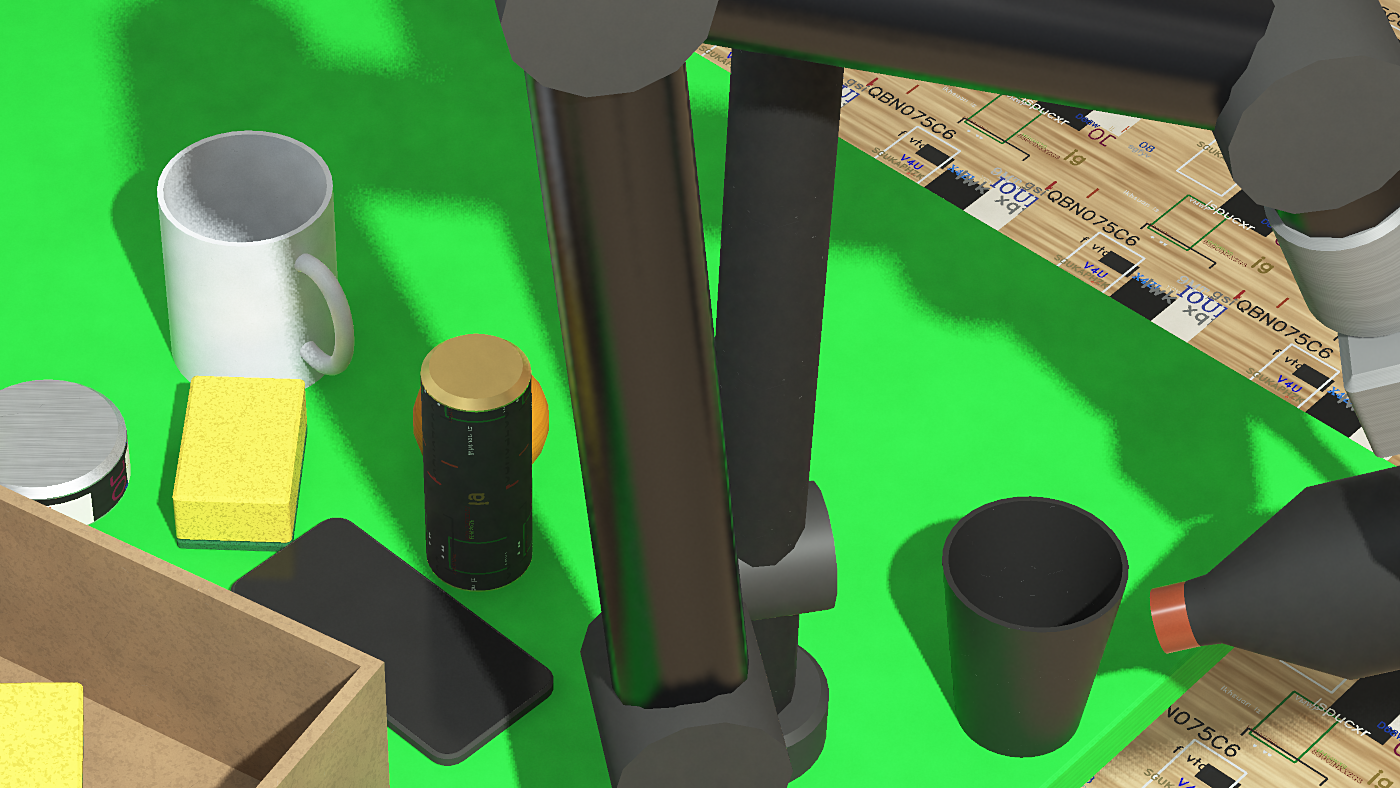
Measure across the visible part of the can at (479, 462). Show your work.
Actual span ≈ 5.2 cm
Edge pixels: (423, 463), (531, 462)
Span in pixels = sqrt((531 - 423)^2 + (463 - 462)^2) = 108 px
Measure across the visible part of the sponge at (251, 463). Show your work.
Actual span ≈ 6.2 cm
Edge pixels: (178, 461), (302, 466)
Span in pixels = sqrt((302 - 178)^2 + (466 - 461)^2) = 124 px
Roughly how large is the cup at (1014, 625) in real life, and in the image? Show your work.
Actual span ≈ 12.4 cm
Edge pixels: (976, 742), (1056, 500)
Span in pixels = sqrt((1056 - 976)^2 + (742 - 500)^2) = 255 px
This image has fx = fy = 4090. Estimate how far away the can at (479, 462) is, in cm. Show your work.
Depth = focal length * actual span / span in pixels = 4090 * 5.2 / 108 = 196.9 cm
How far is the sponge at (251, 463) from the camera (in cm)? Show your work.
Depth = focal length * actual span / span in pixels = 4090 * 6.2 / 124 = 204.5 cm
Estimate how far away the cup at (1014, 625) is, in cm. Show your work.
Depth = focal length * actual span / span in pixels = 4090 * 12.4 / 255 = 198.9 cm
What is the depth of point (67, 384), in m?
2.08
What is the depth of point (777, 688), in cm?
191.9
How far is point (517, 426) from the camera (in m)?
1.96
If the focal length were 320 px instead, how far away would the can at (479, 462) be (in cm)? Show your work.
Depth = focal length * actual span / span in pixels = 320 * 5.2 / 108 = 15.4 cm
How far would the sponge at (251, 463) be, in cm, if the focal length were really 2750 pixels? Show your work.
Depth = focal length * actual span / span in pixels = 2750 * 6.2 / 124 = 137.5 cm
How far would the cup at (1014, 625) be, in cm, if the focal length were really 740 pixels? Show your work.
Depth = focal length * actual span / span in pixels = 740 * 12.4 / 255 = 36.0 cm
